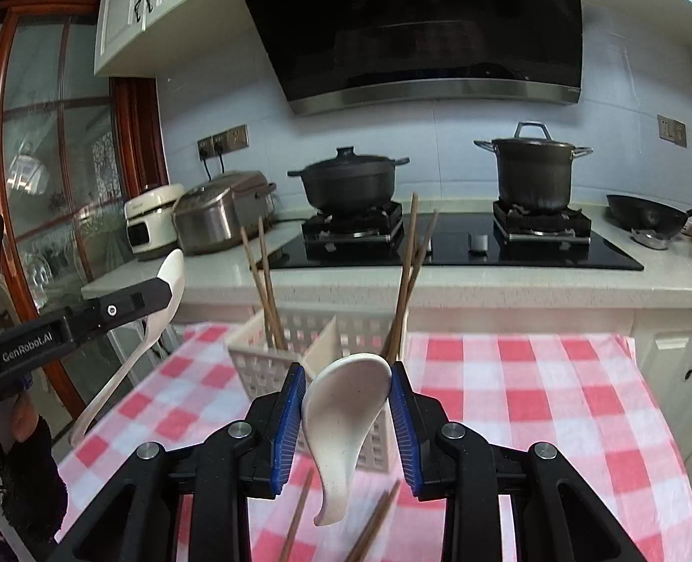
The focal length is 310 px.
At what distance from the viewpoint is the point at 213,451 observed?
0.065 meters

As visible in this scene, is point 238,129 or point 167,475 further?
point 238,129

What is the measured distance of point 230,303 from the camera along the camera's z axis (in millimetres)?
577

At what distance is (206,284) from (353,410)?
560 millimetres

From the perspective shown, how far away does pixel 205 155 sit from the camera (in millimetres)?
1123

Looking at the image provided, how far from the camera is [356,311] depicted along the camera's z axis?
28.5 cm

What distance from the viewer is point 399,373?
0.364ft

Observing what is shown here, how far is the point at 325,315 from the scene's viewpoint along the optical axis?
0.302 m

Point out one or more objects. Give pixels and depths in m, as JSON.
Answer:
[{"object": "checked cloth", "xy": [520, 397], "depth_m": 0.319}, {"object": "short spoon", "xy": [344, 407], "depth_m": 0.114}]

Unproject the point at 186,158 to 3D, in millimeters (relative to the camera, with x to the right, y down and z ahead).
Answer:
(-701, -551, 1160)

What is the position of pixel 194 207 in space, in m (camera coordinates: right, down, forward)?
(-0.421, -0.210, 0.773)

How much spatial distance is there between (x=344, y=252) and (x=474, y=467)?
58.2 centimetres

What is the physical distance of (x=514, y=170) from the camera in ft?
1.863

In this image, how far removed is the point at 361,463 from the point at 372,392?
198mm

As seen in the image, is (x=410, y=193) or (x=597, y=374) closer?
(x=597, y=374)

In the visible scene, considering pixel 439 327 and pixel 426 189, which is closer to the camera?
pixel 439 327

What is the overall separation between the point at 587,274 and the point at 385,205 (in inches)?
19.01

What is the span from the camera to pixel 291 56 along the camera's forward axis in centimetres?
71.5
